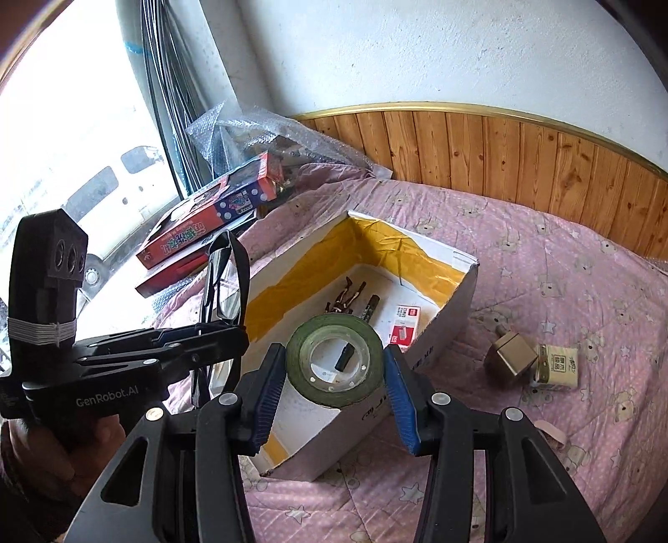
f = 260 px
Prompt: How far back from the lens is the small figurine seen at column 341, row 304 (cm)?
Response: The camera is 40.9 cm from the small figurine seen at column 341, row 304.

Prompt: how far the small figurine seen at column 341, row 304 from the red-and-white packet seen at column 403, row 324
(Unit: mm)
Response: Estimated: 108 mm.

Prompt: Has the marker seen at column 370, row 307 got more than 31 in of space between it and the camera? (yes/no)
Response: No

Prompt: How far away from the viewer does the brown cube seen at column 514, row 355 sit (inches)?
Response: Around 9.4 in.

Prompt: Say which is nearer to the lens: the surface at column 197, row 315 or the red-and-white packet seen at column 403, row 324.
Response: the red-and-white packet seen at column 403, row 324

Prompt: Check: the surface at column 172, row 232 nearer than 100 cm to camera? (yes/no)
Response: Yes

